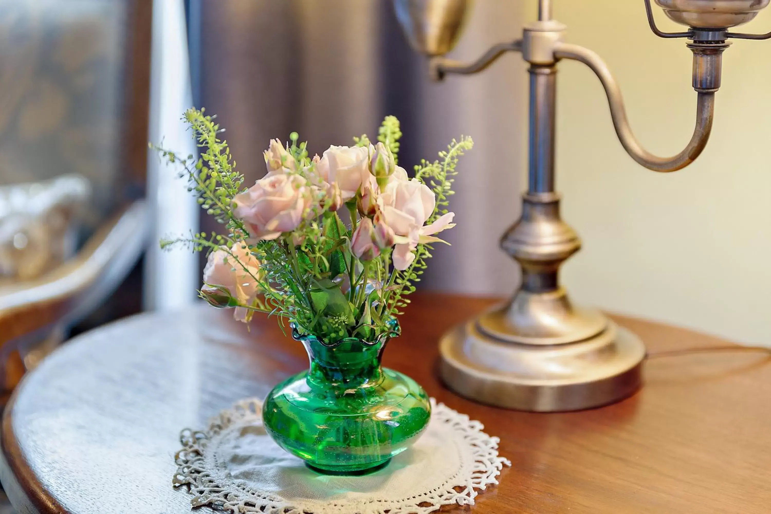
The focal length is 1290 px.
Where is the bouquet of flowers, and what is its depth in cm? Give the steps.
Position in the image: (318, 229)
Opposite edges: (163, 240), (450, 227)
Size in pixels = √((450 - 163)² + (240 - 227)²) = 287 px
Actual size ≈ 17.5 cm
Distance from the camera = focal length × actual size / size in pixels = 1290 × 17.5 / 287 = 78.7 cm
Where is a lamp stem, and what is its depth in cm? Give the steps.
Position in the image: (541, 128)
Opposite edges: (541, 191), (543, 66)
Size in pixels = √((543 - 541)² + (191 - 66)²) = 125 px
Actual size ≈ 9.3 cm
Distance from the camera = focal length × actual size / size in pixels = 1290 × 9.3 / 125 = 96.0 cm
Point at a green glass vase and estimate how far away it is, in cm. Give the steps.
Position in the image: (345, 407)
Opposite edges: (262, 409), (430, 407)
Size in pixels = √((430 - 262)² + (409 - 407)²) = 168 px
Actual size ≈ 10.5 cm
Distance from the camera = focal length × actual size / size in pixels = 1290 × 10.5 / 168 = 80.6 cm
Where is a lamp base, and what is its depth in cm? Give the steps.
Position in the image: (541, 369)
Opposite edges: (441, 367), (640, 372)
Size in pixels = √((640 - 441)² + (372 - 367)²) = 199 px
Actual size ≈ 14.5 cm
Distance from the camera = focal length × actual size / size in pixels = 1290 × 14.5 / 199 = 94.0 cm
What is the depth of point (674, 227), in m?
1.275
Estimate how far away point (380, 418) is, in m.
0.801
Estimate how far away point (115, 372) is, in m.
1.008
